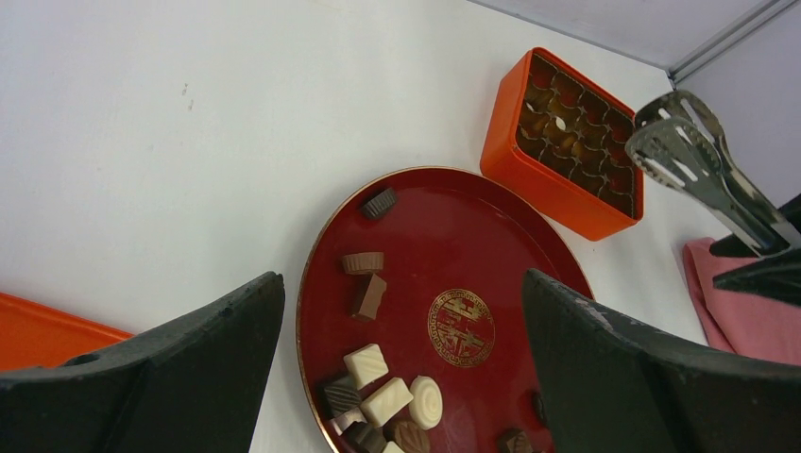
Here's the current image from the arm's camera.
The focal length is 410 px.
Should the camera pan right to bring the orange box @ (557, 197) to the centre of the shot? Yes
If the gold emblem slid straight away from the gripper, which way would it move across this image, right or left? Right
